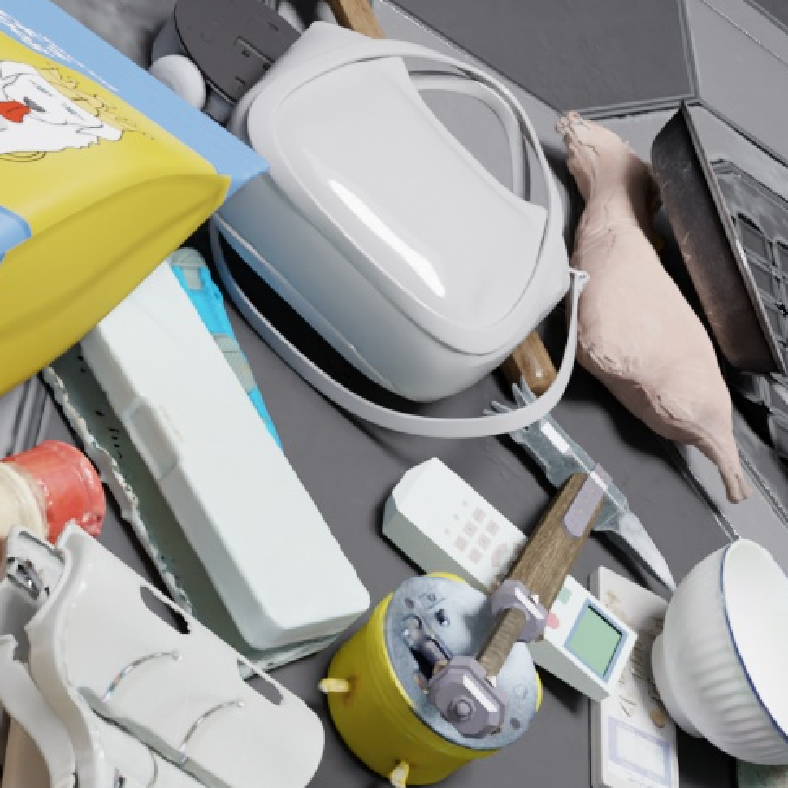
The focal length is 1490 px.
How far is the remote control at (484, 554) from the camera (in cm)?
73.5
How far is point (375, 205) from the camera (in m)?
0.730
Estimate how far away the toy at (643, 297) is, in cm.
95.0
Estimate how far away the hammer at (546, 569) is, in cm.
68.2
